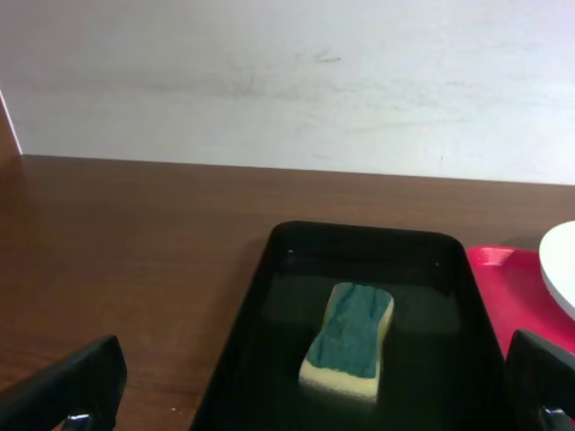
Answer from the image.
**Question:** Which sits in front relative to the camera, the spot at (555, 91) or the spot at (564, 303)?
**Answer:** The spot at (564, 303).

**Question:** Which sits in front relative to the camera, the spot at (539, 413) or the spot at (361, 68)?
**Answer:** The spot at (539, 413).

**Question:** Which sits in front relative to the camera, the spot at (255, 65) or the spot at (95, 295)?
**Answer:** The spot at (95, 295).

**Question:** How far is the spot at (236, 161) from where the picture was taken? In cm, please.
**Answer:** ~64.5 centimeters.

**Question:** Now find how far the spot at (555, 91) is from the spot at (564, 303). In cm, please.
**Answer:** ~35.1 centimeters.

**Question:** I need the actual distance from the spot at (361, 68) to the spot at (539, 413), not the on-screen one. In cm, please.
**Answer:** ~53.2 centimeters.

